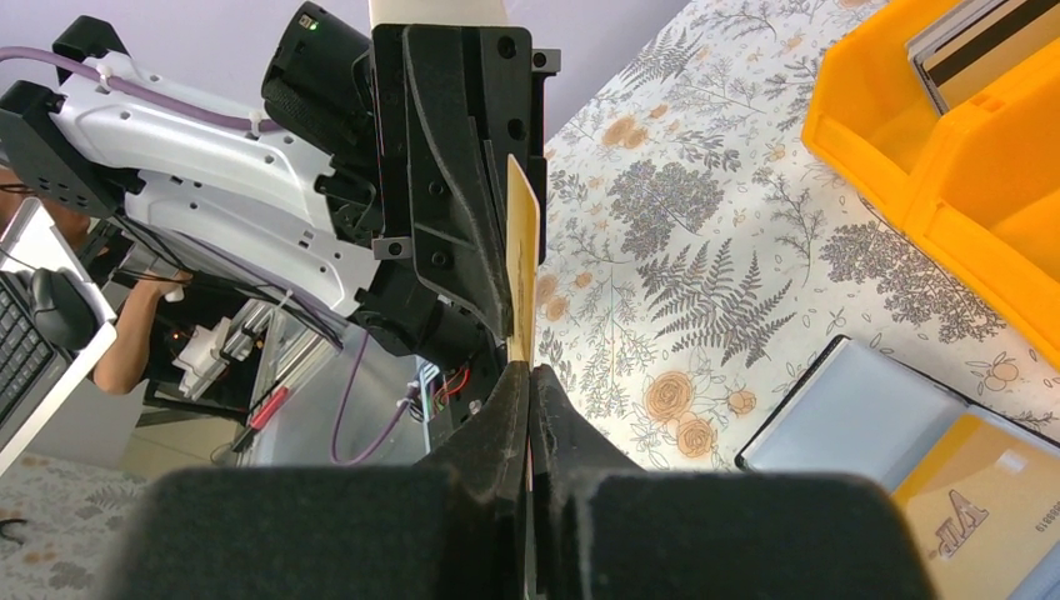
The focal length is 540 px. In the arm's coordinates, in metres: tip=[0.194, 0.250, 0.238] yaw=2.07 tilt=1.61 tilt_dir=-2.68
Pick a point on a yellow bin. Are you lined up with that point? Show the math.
Yellow bin: at (955, 174)
Spot straight below the gripper: (831, 573)
Offset right in the image ~ 0.143 m
Offset up in the image ~ 0.152 m
Image right, in the arm's axes = (cos(yaw), sin(yaw)) = (cos(2.07), sin(2.07)) = (-0.479, 0.878)
Image up, in the arm's axes = (-sin(yaw), cos(yaw)) = (-0.878, -0.479)
Move = offset right * image right + offset up * image up = 0.143 * (-0.479, 0.878) + 0.152 * (-0.878, -0.479) = (-0.202, 0.053) m
New position = tip + move = (0.194, 0.250) + (-0.202, 0.053) = (-0.008, 0.303) m
Length of the move = sqrt((-0.202)**2 + 0.053**2) = 0.209 m
Lined up (within 0.02 m)? 0.209 >= 0.02, so no
